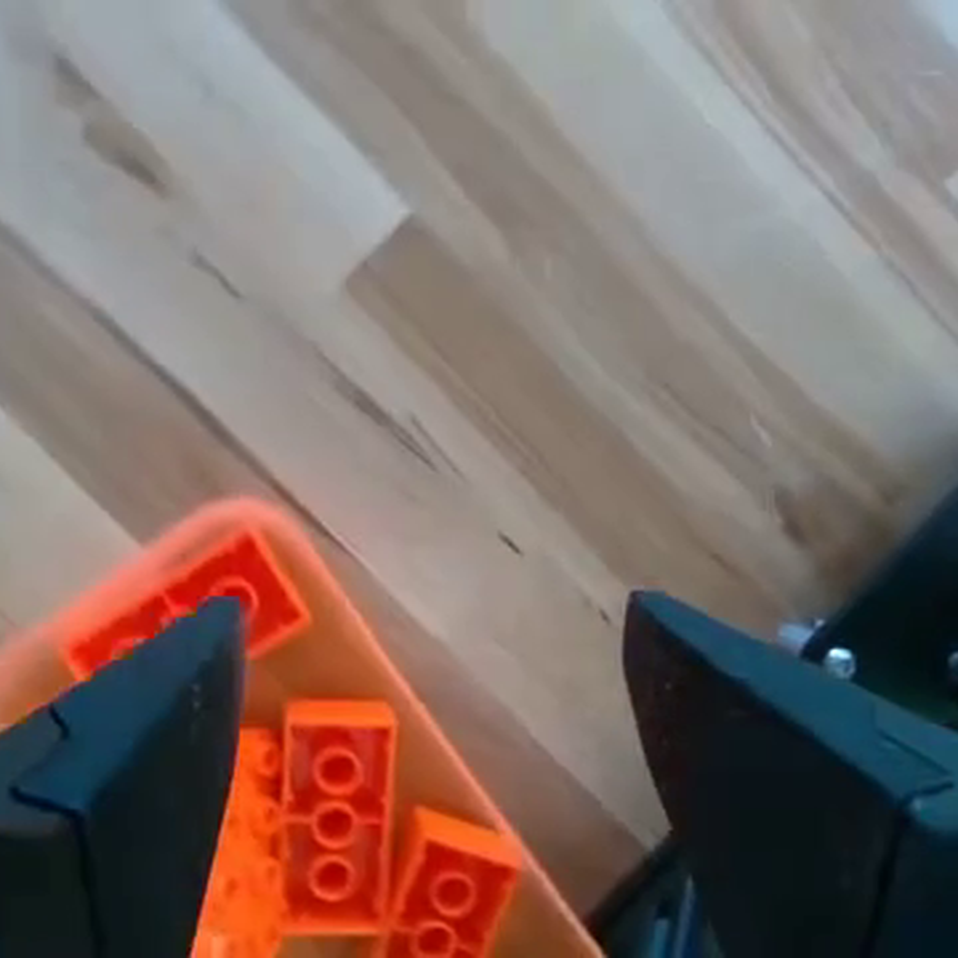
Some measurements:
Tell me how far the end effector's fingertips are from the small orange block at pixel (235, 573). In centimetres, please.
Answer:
14.0 cm
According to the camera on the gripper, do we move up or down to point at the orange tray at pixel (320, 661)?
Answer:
Down
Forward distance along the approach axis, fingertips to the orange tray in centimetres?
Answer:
13.8 cm
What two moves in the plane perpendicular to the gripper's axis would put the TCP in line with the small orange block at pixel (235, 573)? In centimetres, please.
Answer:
Left 4.6 cm; down 5.3 cm
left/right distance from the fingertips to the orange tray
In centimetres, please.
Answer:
Left 2.3 cm
